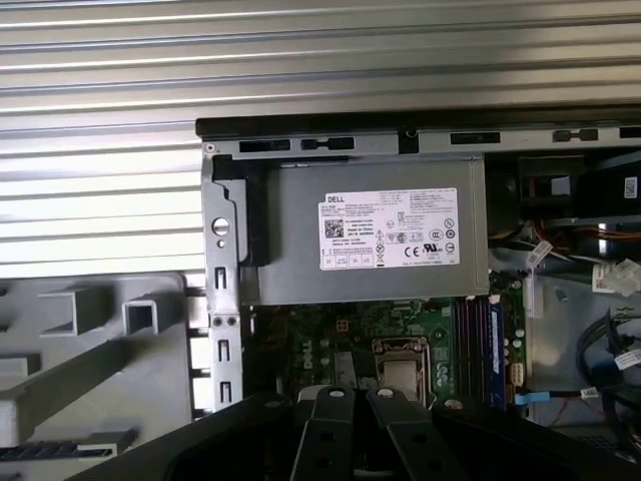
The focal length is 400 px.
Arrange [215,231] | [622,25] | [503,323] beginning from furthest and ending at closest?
[622,25]
[503,323]
[215,231]

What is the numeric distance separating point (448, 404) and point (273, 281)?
130 millimetres

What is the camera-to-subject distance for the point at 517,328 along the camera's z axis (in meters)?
0.36

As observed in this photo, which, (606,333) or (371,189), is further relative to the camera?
(606,333)

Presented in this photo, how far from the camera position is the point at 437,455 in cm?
8.0

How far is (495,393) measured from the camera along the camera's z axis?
1.150 feet

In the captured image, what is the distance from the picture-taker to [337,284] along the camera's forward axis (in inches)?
8.72

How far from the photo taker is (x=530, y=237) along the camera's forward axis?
1.194 ft

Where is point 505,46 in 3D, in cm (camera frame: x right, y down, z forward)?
(17.3, -18.6, 36.8)

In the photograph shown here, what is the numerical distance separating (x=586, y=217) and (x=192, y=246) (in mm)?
325

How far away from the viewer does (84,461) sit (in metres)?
0.37

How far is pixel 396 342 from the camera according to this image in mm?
364

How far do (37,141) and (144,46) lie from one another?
137mm

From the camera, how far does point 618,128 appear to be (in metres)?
0.21

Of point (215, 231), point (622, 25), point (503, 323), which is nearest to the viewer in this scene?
point (215, 231)

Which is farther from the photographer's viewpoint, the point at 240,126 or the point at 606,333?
the point at 606,333

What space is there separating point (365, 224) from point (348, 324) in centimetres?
16.6

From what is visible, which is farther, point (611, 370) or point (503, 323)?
point (611, 370)

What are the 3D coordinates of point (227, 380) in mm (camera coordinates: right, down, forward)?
(-49, 71, 207)

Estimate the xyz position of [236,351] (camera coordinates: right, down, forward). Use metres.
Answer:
(-0.044, 0.056, 0.207)

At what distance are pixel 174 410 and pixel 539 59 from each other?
1.571 feet

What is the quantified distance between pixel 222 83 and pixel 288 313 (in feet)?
0.73

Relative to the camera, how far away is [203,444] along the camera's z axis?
86 millimetres
